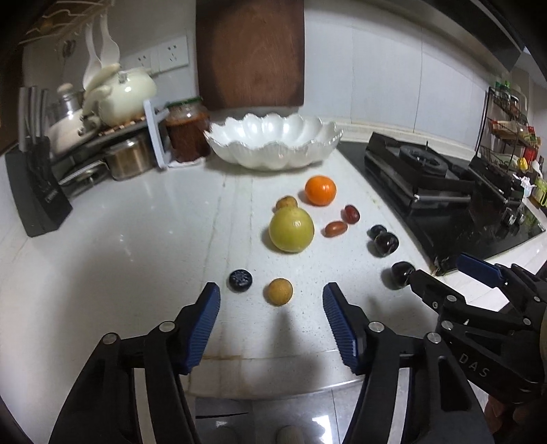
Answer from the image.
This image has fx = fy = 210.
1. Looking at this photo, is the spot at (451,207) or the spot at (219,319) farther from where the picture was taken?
the spot at (451,207)
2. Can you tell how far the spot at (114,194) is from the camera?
roughly 36.6 cm
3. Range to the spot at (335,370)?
roughly 13.2 cm
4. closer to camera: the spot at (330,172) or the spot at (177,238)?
the spot at (177,238)
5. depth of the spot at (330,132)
roughly 42.4 cm
